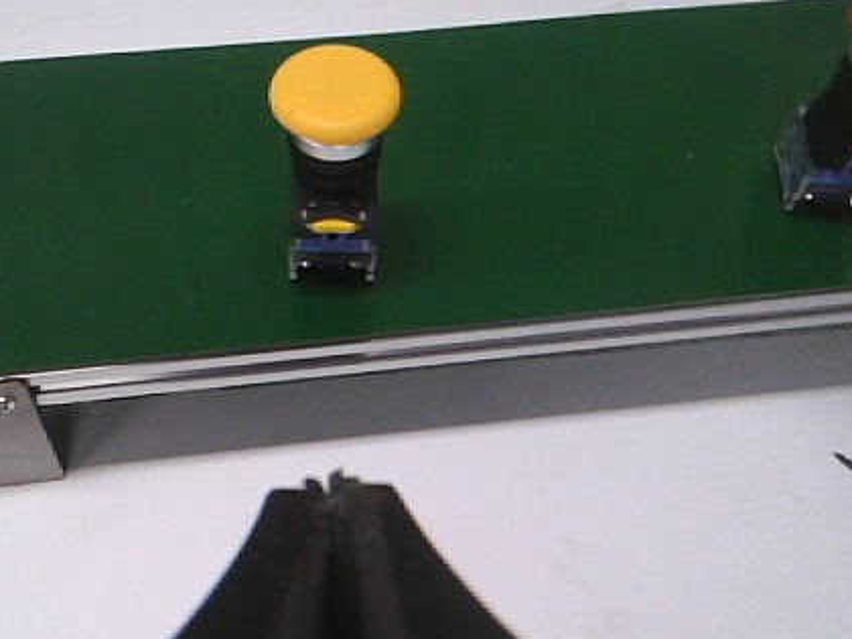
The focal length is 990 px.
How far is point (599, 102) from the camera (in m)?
0.391
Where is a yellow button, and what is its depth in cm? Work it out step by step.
Location: (333, 94)
Edge pixels: (270, 95), (400, 95)
Apparent size = 400 - 270 = 130 px
Actual size ≈ 3.9 cm
Depth = focal length * actual size / apparent size = 990 * 3.9 / 130 = 29.7 cm
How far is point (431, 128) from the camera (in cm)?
38.2
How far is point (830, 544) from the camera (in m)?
0.363
